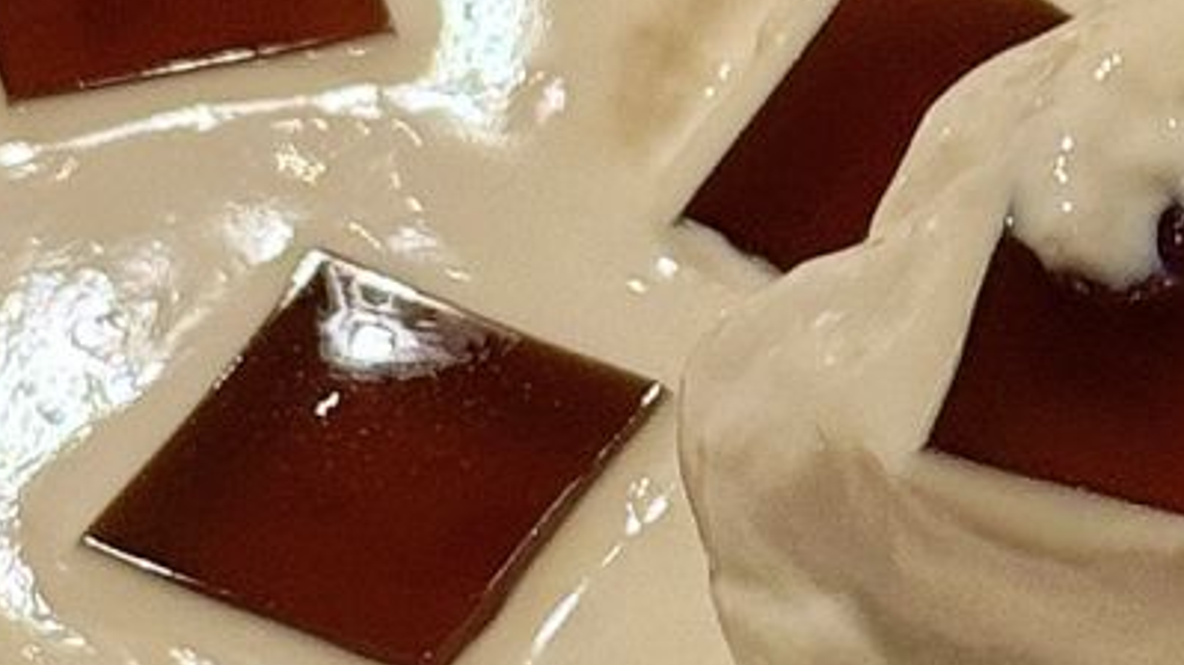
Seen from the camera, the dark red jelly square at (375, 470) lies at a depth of 23.3 centimeters.
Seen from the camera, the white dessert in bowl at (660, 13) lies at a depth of 24.8 centimeters.
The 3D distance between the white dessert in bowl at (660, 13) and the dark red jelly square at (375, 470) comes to 2.6 centimeters.
